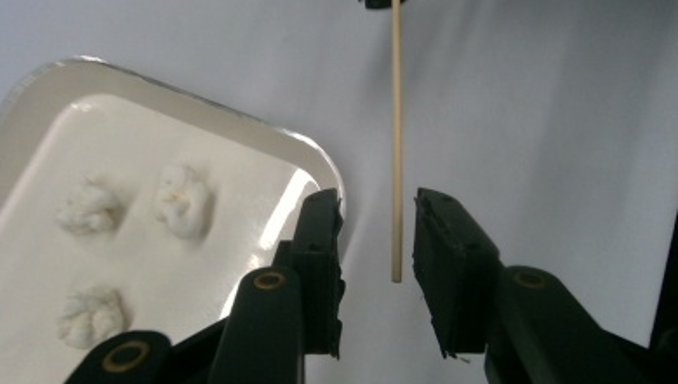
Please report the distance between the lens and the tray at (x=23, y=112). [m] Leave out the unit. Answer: 0.161
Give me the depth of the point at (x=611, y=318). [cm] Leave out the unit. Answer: 15.1
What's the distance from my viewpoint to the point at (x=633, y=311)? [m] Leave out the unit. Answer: 0.152
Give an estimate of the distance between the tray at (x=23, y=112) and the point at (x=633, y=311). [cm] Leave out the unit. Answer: 26.9
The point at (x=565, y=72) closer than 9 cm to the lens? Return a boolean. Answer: False
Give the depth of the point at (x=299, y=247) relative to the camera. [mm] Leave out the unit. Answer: 77
